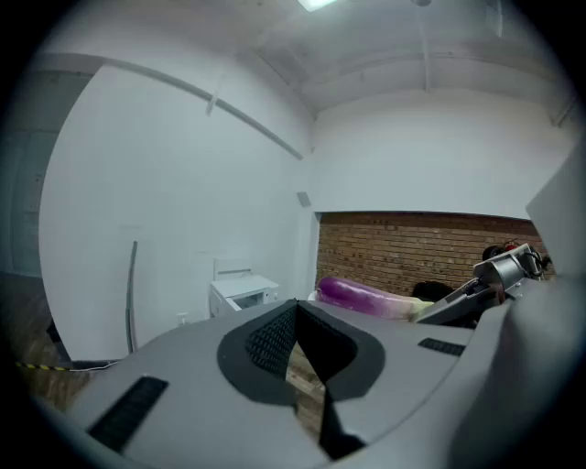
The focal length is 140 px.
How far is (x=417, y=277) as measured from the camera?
44.20 inches

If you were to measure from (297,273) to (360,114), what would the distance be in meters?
2.264

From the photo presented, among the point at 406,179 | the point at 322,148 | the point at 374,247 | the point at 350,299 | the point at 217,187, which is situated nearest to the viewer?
the point at 350,299

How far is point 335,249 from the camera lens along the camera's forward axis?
1701 millimetres

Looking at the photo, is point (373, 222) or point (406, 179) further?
point (373, 222)

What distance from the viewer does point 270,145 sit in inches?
51.92

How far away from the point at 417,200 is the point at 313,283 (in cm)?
158.5

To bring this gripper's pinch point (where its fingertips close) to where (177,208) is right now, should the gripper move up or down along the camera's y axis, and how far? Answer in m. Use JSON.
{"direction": "up", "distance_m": 0.214}

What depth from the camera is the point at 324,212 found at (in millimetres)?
1670

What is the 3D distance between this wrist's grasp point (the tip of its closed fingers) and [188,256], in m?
1.035

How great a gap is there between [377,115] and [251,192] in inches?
70.30

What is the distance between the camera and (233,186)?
1.056 meters

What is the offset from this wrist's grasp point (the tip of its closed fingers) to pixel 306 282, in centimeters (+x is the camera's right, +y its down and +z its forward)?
(14.8, 59.6, 161.8)

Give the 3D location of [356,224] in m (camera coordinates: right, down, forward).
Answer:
(0.742, -0.092, 1.562)

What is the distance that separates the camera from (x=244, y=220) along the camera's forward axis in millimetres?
1171

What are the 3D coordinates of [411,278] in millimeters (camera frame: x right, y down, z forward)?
(1230, 477, 1157)

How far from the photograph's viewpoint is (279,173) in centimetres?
145.8

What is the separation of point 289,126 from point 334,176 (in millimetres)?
814

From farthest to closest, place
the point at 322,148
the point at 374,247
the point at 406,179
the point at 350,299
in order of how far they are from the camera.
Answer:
the point at 322,148 → the point at 374,247 → the point at 406,179 → the point at 350,299

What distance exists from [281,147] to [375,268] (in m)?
1.752

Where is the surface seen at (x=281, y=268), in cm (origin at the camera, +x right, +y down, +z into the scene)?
(-14.7, 42.0, 156.3)

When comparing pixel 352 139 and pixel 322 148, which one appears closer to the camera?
pixel 352 139

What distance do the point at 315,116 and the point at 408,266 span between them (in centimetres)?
241.7

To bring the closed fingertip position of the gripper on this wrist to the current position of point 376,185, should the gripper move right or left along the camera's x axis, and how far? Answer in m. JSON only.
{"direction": "right", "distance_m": 0.860}

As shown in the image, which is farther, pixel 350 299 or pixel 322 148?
pixel 322 148

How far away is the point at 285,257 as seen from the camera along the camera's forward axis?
1.606 m

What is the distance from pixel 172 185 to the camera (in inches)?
27.78
